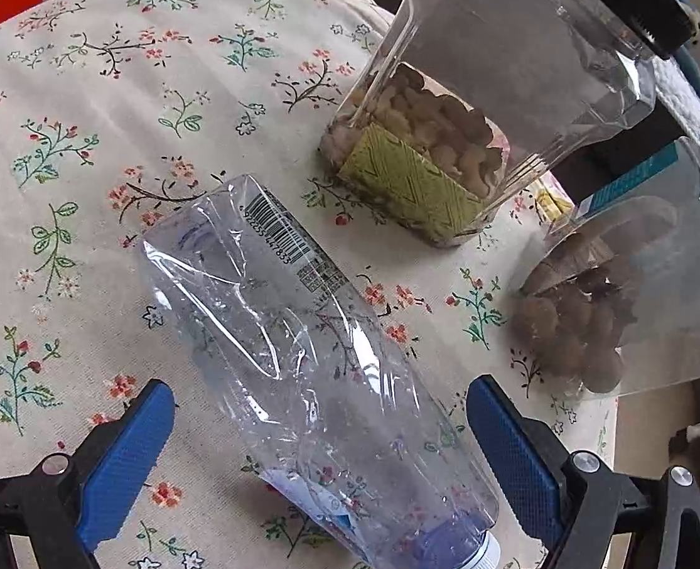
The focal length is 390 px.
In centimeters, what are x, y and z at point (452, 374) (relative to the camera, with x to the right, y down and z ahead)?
(4.8, 4.2, 17.4)

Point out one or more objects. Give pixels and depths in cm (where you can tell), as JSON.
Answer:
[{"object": "crushed clear plastic bottle", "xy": [303, 365]}, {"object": "floral tablecloth", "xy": [14, 127], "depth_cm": 13.0}]

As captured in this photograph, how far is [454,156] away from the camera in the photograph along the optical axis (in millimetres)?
147

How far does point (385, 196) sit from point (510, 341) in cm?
10.1

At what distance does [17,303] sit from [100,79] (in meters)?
0.127

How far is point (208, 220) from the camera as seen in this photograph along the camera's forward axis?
0.111 m

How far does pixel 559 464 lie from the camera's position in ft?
0.237

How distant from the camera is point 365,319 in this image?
0.119m

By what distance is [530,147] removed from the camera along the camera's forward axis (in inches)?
5.09

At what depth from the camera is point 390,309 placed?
17.2cm

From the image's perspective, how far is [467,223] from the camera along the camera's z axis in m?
0.176

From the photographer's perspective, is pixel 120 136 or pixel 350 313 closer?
pixel 350 313

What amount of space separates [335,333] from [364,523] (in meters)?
0.064

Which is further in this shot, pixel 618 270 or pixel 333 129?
pixel 333 129

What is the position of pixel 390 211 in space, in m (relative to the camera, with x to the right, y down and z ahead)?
(0.020, -0.035, 0.186)

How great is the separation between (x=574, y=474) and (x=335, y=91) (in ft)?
0.696

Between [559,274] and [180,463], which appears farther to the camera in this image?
[559,274]

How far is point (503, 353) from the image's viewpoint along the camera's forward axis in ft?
0.625
